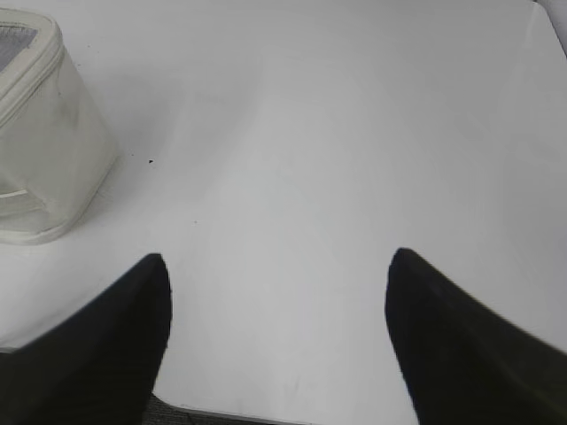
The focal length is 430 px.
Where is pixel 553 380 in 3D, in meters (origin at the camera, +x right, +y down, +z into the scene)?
(0.039, 0.027, 0.064)

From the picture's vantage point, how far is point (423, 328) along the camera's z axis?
0.10 metres

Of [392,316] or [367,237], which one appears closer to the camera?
[392,316]

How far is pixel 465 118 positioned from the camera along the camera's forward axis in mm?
446

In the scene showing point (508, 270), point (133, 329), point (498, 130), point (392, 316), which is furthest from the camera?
point (498, 130)

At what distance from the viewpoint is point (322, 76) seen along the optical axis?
48.6 cm

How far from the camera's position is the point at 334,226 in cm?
37.6

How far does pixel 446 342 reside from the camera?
0.279 ft

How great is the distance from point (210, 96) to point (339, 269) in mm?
241

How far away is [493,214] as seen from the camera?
38.0 centimetres

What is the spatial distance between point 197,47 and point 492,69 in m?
0.34

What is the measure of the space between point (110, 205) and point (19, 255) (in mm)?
81

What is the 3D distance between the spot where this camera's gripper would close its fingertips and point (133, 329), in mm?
42

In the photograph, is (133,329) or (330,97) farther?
(330,97)

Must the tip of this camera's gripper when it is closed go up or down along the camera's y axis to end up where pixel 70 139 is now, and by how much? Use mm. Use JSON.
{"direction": "up", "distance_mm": 69}

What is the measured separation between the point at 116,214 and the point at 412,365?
33.5cm

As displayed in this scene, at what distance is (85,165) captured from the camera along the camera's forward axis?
14.24 inches

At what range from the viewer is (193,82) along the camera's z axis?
483 millimetres

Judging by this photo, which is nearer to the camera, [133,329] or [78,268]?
[133,329]

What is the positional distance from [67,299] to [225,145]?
0.19 meters

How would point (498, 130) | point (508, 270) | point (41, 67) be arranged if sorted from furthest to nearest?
point (498, 130) → point (508, 270) → point (41, 67)

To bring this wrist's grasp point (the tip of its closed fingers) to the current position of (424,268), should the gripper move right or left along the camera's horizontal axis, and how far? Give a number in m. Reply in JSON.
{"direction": "right", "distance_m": 0.034}

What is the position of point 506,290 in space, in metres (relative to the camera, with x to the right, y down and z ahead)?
(0.172, 0.074, 0.341)

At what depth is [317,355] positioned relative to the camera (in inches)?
12.40

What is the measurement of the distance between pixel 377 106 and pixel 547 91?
181 mm

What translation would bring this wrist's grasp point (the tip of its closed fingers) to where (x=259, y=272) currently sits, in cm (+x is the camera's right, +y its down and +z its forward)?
(-2.0, 3.6, 23.2)

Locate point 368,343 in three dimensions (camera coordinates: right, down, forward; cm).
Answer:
(6.1, 10.8, 32.0)
